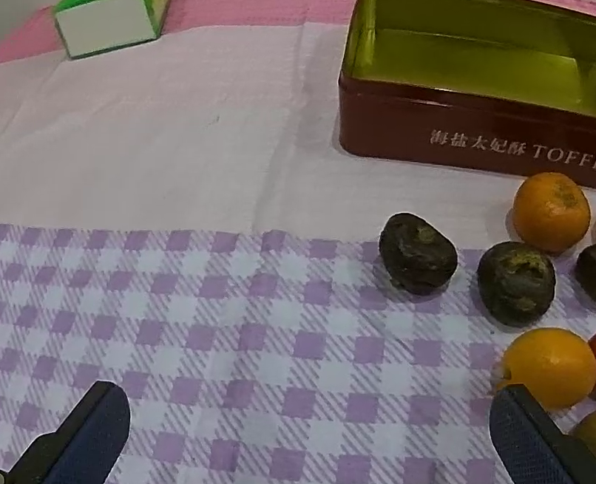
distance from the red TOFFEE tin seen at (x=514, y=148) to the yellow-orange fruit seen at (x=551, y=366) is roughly 5.4 inches
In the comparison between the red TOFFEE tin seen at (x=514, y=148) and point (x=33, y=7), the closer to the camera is the red TOFFEE tin seen at (x=514, y=148).
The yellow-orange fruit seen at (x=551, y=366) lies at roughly 5.8 inches from the camera.
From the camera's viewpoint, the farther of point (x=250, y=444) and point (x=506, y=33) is point (x=506, y=33).
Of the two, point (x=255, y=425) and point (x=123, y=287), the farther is point (x=123, y=287).
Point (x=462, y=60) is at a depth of 13.3 inches.
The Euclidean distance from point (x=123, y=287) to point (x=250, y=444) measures 4.1 inches.
